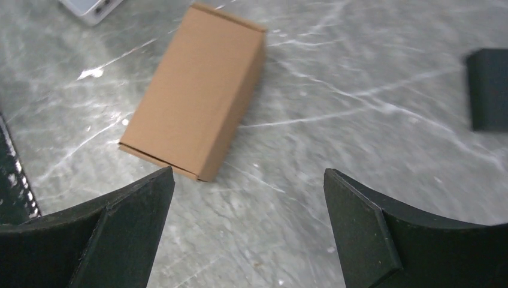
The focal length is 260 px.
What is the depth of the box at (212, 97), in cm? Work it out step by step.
True span ≈ 10.7 cm
Edges: (155, 71), (244, 112)
Span in the image = sqrt((244 - 155)^2 + (112 - 71)^2) = 98 px
Depth = focal length * true span / span in the image = 260 * 10.7 / 98 = 28.4 cm
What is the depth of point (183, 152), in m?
0.264
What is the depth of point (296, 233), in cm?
29.9
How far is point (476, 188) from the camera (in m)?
0.307
